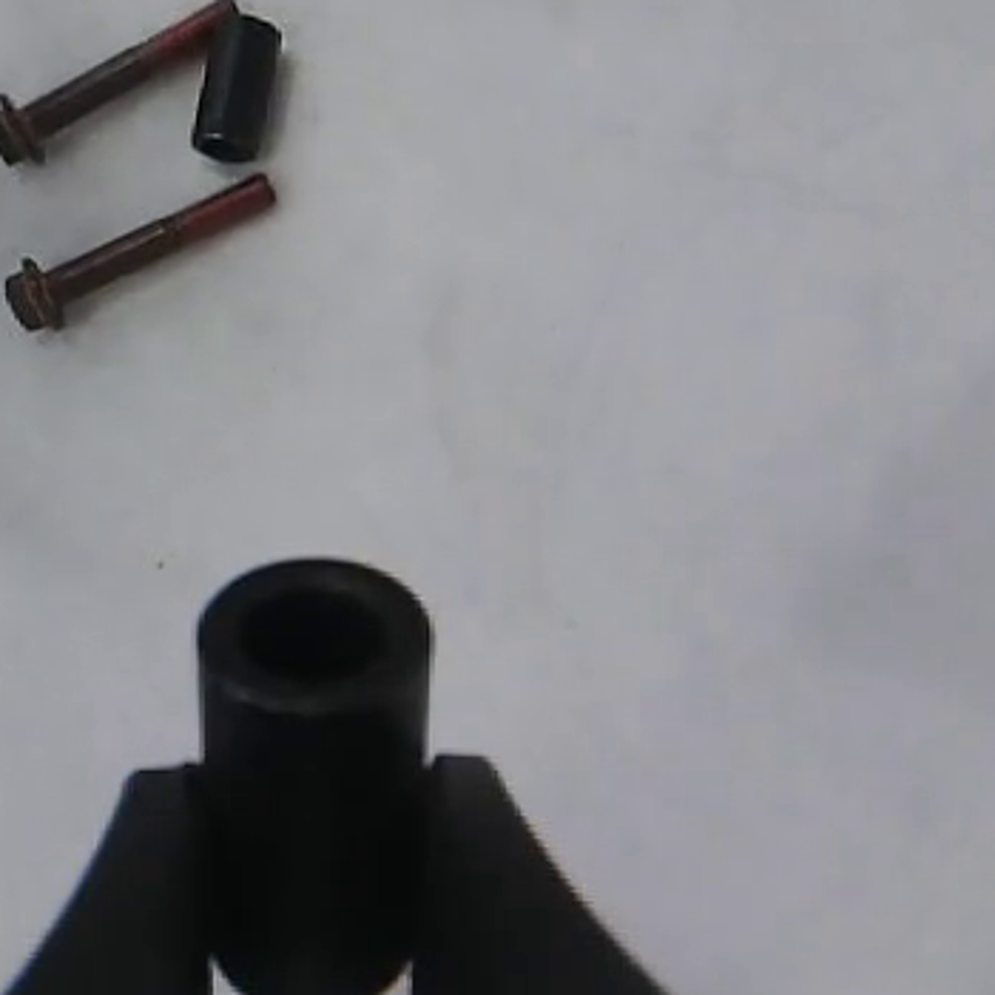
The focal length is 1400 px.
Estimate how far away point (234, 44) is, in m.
0.359
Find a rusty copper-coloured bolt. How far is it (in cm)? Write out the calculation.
Position in the image: (38, 291)
Opposite edges: (12, 311), (250, 177)
Span in pixels = √((250 − 12)² + (311 − 177)²) = 273 px
True span ≈ 7.0 cm
Depth = focal length × true span ÷ span in pixels = 1400 × 7.0 ÷ 273 = 35.9 cm
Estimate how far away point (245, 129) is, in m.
0.356
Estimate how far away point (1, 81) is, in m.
0.389
